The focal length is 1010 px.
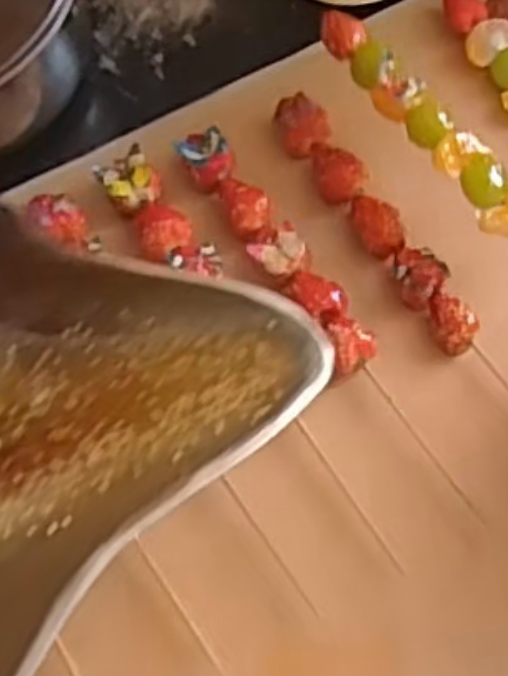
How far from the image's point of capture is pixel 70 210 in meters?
0.588

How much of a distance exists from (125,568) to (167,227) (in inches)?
7.29

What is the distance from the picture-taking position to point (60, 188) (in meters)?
0.595

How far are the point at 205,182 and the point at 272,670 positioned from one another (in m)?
0.266

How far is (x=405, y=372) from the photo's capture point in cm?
56.1

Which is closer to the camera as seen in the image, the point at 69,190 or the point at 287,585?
the point at 287,585

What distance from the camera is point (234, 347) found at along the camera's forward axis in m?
0.432

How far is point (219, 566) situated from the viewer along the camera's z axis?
20.82 inches

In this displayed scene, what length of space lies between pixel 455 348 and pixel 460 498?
0.080m

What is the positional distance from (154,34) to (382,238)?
8.35 inches

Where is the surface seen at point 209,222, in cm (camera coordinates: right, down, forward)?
(-2.6, -6.7, 58.5)

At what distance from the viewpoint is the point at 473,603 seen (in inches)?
20.25

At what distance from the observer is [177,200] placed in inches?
23.41

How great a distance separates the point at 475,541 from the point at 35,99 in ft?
1.179

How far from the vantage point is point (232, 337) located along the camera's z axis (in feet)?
1.419

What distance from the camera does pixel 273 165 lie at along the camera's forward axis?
605mm

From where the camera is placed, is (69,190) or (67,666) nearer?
(67,666)

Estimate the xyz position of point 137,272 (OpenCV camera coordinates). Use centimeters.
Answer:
(-4.8, -2.8, 42.6)

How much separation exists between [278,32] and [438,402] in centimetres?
26.3

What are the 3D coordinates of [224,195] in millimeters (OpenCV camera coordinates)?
(-17, -83, 587)
